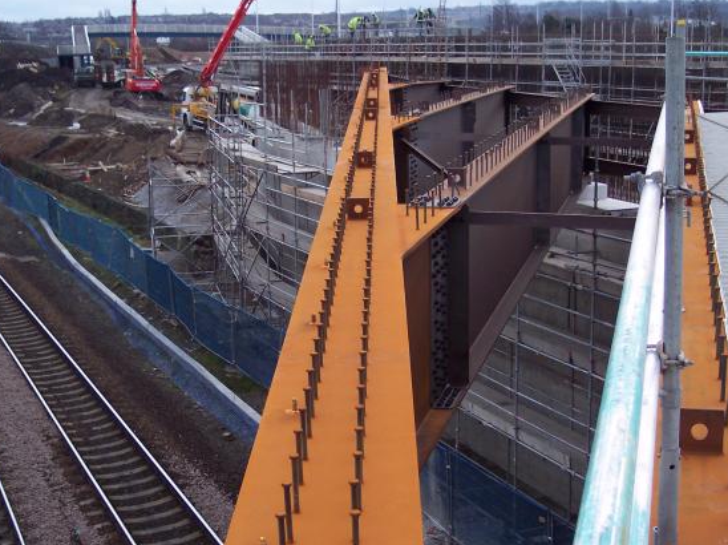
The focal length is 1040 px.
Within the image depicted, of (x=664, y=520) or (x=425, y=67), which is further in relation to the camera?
(x=425, y=67)

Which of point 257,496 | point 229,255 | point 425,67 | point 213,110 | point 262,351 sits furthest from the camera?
point 213,110

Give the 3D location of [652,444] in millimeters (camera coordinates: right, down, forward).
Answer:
(785, 467, 2781)

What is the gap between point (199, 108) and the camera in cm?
4697

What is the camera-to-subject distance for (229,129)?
86.4 ft

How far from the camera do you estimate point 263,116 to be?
141 ft

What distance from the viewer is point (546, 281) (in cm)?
2076

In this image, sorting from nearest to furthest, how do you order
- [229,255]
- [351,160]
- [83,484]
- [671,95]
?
1. [671,95]
2. [351,160]
3. [83,484]
4. [229,255]

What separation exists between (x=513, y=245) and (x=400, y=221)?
414cm

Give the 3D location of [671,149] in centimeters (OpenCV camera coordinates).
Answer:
(119, -47, 399)

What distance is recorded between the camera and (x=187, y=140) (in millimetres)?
48312

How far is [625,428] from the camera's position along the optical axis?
243 cm

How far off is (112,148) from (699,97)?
3146 centimetres

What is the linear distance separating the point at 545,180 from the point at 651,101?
473 inches

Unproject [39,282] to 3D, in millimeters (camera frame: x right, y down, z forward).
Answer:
(-9047, 285, 29174)

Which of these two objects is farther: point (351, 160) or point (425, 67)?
point (425, 67)

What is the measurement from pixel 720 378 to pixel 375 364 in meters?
2.27

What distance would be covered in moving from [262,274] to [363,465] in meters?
20.8

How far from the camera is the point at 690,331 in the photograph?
25.6ft

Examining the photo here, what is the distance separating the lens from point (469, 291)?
11.4 m

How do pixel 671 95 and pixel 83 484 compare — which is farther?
pixel 83 484

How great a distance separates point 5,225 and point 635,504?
123 ft

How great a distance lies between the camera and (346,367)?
672 cm
